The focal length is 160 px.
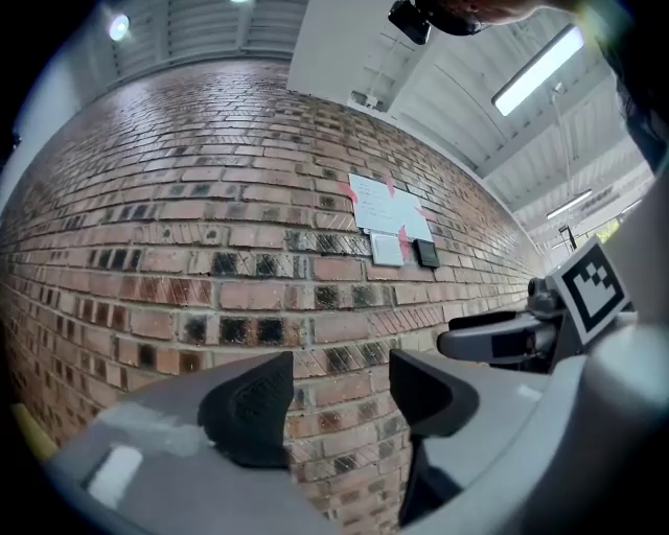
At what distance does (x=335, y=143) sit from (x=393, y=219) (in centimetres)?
37.6

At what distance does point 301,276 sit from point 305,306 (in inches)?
2.35

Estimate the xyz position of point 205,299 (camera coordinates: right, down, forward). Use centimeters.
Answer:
(-23.6, 4.7, 22.8)

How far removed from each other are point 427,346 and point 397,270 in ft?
0.691

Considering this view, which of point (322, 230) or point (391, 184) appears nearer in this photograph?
point (322, 230)

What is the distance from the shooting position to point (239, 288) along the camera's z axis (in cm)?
25.6

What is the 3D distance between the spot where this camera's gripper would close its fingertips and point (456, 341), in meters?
0.096

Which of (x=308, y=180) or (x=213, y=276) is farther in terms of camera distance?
(x=308, y=180)

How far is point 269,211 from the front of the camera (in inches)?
12.71

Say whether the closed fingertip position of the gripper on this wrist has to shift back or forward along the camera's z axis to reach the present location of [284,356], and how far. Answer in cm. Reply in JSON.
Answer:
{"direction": "back", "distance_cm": 2.6}

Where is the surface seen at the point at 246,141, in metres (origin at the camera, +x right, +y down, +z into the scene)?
(-0.294, -0.413, 0.369)

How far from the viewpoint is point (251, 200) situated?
316 mm

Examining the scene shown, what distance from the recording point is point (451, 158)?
42.94 inches

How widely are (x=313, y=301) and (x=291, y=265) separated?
0.269 ft

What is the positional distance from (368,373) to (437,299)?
0.288 metres

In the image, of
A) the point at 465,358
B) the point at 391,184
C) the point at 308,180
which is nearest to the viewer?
the point at 465,358

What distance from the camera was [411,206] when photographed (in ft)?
1.684

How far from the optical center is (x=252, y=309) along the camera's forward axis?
25.3cm

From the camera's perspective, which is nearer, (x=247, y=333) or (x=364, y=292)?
(x=247, y=333)

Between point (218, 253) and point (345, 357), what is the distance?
31.5cm

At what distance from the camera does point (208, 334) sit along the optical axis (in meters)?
0.212

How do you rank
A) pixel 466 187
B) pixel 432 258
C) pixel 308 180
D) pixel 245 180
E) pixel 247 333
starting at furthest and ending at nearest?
pixel 466 187, pixel 432 258, pixel 308 180, pixel 245 180, pixel 247 333

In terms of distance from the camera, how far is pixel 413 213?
50.2 cm

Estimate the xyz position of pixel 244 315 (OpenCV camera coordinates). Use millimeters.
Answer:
(-166, 74, 245)

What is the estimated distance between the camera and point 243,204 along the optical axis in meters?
0.307

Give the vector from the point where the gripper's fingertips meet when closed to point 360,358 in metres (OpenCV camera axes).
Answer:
(0.032, 0.117, 0.177)

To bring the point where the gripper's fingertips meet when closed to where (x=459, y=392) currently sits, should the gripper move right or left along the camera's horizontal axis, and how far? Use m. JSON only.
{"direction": "right", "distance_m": 0.031}
